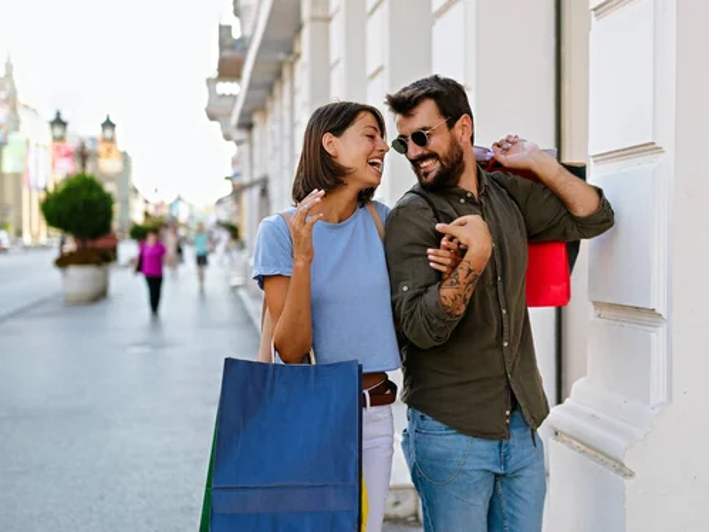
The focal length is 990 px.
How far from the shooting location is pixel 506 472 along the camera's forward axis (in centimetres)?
278

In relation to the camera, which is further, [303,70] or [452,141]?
[303,70]

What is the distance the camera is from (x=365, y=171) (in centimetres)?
283

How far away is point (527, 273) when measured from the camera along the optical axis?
3.09m

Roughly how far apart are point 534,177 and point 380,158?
1.67 feet

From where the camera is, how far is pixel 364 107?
2.83m

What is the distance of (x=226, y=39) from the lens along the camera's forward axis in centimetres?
3398

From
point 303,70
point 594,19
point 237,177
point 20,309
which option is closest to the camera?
point 594,19

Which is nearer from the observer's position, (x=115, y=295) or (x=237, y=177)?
(x=115, y=295)

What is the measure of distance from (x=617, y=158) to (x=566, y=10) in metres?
1.89

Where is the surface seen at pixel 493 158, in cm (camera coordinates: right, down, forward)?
(42, -33, 301)

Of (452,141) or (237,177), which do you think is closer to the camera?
(452,141)

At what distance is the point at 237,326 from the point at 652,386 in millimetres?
13463

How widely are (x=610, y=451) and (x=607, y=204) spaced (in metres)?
0.85

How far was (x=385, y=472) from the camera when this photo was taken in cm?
285

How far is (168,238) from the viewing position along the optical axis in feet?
94.2

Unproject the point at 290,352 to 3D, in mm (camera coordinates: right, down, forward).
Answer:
(-175, 236, 2708)

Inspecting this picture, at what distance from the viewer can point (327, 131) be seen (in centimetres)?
278

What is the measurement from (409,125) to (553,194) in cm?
53

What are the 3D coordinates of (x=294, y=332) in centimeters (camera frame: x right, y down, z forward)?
(-16, 18, 267)

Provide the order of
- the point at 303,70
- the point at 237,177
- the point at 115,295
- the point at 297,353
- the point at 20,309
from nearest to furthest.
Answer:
1. the point at 297,353
2. the point at 303,70
3. the point at 20,309
4. the point at 115,295
5. the point at 237,177

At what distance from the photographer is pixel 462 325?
109 inches

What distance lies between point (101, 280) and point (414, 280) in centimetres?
2180
